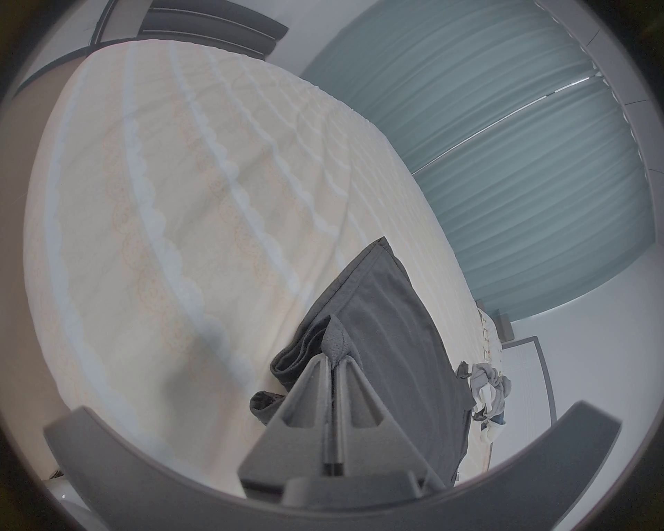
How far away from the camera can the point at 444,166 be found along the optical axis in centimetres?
119.4

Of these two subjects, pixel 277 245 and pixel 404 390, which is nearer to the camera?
pixel 277 245

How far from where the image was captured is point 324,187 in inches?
9.51

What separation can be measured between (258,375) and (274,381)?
0.041ft

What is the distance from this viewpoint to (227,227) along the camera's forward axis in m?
0.13

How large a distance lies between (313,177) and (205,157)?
140 mm

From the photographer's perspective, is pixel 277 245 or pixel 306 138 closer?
pixel 277 245

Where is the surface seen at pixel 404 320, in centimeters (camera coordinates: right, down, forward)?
(11.2, 8.4, 25.7)

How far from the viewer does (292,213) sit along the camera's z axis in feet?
0.60

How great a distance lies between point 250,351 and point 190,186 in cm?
13.4

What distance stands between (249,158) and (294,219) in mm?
85

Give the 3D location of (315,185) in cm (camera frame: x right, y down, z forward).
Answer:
(-2.1, -10.7, 22.9)

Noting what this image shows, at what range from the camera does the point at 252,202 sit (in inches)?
6.03

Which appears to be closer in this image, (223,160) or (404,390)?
(223,160)

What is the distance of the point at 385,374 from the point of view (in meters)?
0.18

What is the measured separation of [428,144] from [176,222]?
170.7 cm

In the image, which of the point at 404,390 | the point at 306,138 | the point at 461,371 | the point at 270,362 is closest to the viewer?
the point at 270,362

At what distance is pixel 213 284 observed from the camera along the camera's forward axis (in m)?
0.11

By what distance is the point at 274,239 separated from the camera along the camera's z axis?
156 millimetres

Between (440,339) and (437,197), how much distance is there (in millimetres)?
1404

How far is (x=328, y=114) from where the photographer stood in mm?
408

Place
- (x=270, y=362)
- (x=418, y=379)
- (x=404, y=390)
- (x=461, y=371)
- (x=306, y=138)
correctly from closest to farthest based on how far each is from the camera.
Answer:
(x=270, y=362), (x=404, y=390), (x=418, y=379), (x=306, y=138), (x=461, y=371)

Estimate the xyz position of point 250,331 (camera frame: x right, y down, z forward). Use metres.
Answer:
(-0.056, 0.046, 0.115)
